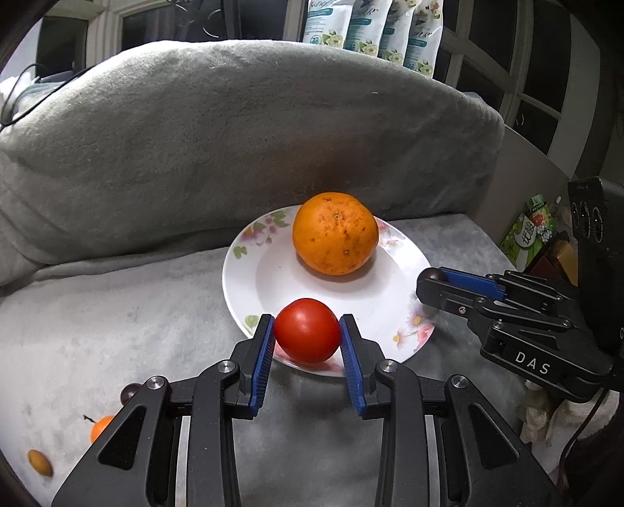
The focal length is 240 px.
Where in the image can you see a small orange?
(100, 427)

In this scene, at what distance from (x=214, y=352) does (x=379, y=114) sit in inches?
9.81

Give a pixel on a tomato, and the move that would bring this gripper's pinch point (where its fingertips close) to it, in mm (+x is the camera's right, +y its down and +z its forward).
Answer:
(306,330), offset (0, -3, -26)

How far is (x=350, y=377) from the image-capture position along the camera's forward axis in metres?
0.084

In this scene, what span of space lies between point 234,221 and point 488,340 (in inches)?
8.65

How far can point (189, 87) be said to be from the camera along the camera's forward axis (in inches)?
4.68

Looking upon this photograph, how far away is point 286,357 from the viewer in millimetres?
134

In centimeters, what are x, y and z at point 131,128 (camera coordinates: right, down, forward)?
(-12.7, -9.4, 11.8)

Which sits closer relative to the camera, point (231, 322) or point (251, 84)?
point (251, 84)

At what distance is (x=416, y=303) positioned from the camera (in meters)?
0.183

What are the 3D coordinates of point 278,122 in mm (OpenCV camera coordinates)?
(-23, -107, 165)

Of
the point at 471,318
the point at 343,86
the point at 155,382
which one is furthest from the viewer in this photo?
the point at 343,86

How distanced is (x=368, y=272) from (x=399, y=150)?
13.8 cm

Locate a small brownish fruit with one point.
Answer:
(39,463)

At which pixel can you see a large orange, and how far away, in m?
[335,233], 0.183 m

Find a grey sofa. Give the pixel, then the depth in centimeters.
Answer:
(116, 319), 15.7 centimeters

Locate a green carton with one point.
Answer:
[530,230]

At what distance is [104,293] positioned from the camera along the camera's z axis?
0.560ft

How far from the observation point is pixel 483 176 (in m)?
0.294

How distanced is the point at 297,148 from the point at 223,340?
0.543 feet

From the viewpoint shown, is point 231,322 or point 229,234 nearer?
point 231,322

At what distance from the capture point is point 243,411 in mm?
65

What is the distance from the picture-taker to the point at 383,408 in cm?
6.4
